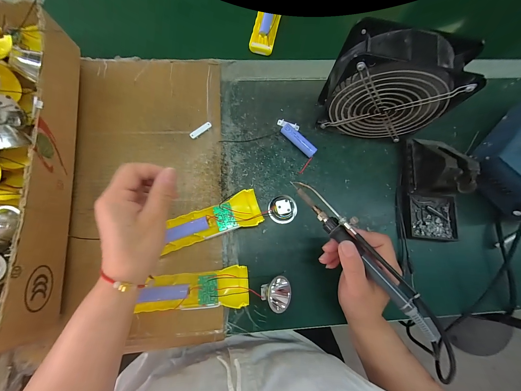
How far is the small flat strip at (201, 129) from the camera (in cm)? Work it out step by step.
Opposite edges: (190, 137), (211, 123)
True span ≈ 3.8 cm
Apparent span = √((211 - 190)² + (137 - 123)²) = 25 px
Focal length ≈ 220 px
Depth = focal length × true span / apparent span = 220 × 3.8 / 25 = 33.4 cm
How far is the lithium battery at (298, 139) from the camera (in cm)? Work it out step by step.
Opposite edges: (282, 125), (314, 154)
True span ≈ 6.7 cm
Apparent span = √((314 - 282)² + (154 - 125)²) = 43 px
Depth = focal length × true span / apparent span = 220 × 6.7 / 43 = 34.3 cm
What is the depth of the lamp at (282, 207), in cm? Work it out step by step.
Opposite edges: (267, 209), (297, 209)
True span ≈ 4.4 cm
Apparent span = 297 - 267 = 30 px
Depth = focal length × true span / apparent span = 220 × 4.4 / 30 = 32.3 cm
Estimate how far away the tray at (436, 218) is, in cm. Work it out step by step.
Opposite edges: (409, 218), (456, 218)
True span ≈ 7.4 cm
Apparent span = 456 - 409 = 47 px
Depth = focal length × true span / apparent span = 220 × 7.4 / 47 = 34.6 cm
